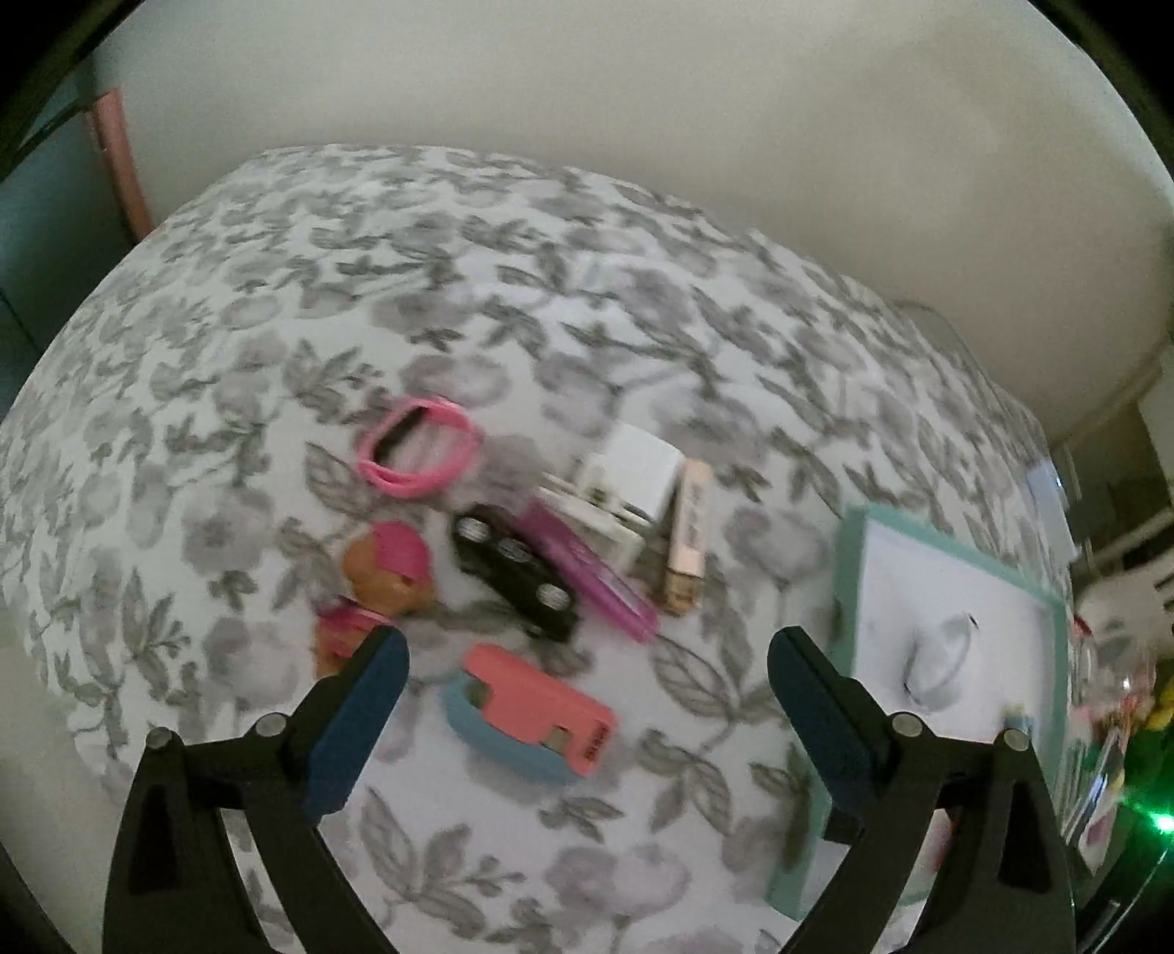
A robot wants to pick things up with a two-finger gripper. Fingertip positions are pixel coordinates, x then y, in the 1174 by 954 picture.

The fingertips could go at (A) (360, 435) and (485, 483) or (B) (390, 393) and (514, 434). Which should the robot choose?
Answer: A

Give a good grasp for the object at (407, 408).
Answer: [[366, 429], [481, 486]]

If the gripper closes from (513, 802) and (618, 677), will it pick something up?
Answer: Yes

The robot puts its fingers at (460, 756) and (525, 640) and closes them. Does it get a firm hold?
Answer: Yes

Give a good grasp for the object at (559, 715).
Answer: [[447, 649], [624, 752]]

